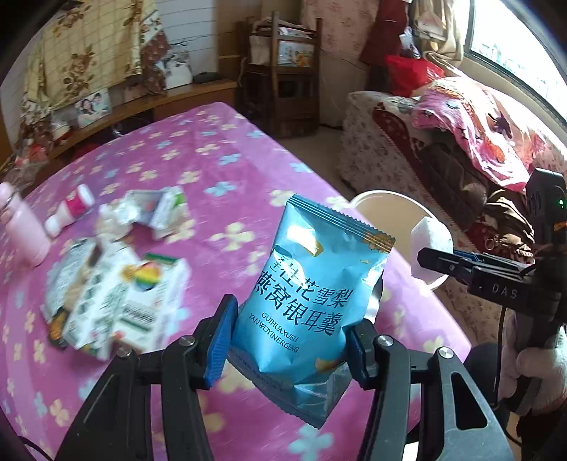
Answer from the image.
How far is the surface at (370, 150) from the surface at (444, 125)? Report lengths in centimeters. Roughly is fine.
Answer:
38 cm
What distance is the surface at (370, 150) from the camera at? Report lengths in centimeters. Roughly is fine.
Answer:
79 cm
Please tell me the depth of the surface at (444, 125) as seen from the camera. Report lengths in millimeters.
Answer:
430 mm
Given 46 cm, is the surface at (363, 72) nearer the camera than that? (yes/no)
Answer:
No
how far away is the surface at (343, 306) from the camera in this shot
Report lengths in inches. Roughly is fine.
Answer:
3 in
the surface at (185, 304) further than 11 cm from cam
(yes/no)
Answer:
Yes
